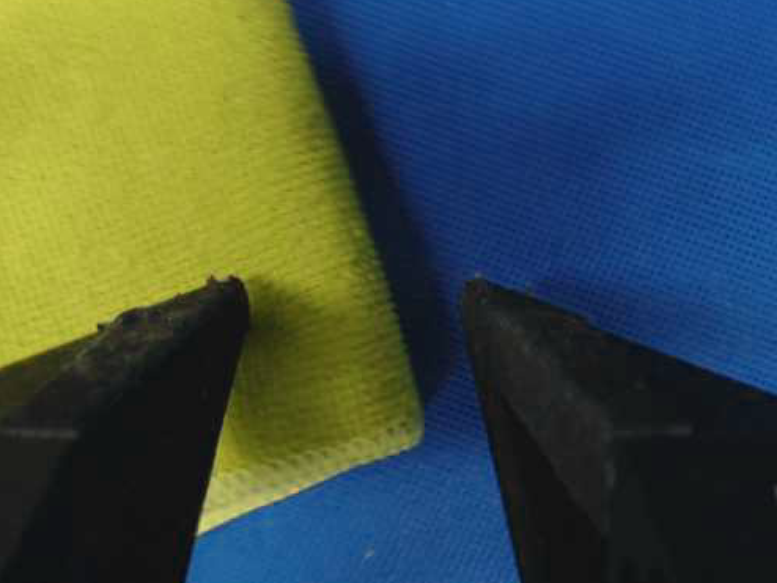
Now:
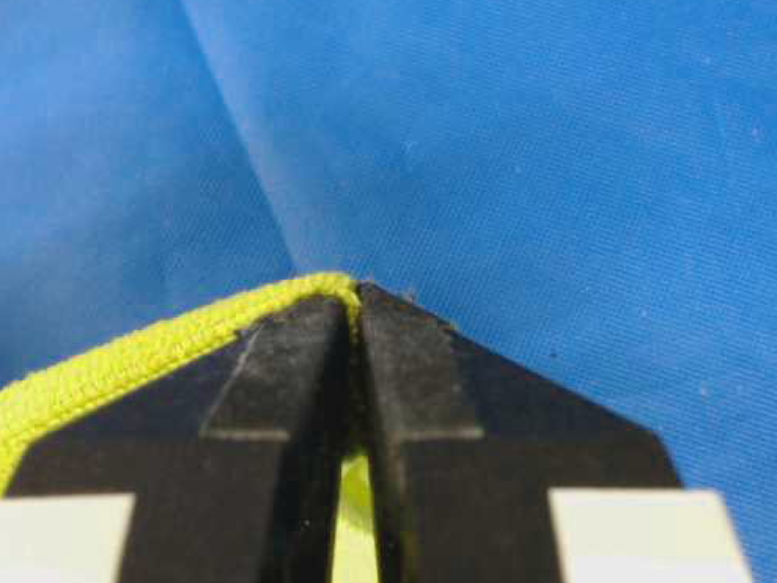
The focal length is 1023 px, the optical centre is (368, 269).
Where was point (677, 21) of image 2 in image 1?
out of view
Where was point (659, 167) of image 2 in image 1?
out of view
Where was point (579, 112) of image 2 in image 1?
out of view
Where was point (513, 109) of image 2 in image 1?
out of view
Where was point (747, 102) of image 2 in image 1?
out of view
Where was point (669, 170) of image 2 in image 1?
out of view
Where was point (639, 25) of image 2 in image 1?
out of view
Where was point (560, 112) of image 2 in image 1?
out of view
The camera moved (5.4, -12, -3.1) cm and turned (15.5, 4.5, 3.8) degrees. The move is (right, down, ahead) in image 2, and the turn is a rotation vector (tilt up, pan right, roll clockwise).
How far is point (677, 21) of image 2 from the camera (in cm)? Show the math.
Match in image 1: out of view, so can't triangulate
Depth by eye ≈ 28.3 cm
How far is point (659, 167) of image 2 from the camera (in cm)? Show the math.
Match in image 1: out of view, so can't triangulate
Depth by eye ≈ 26.9 cm
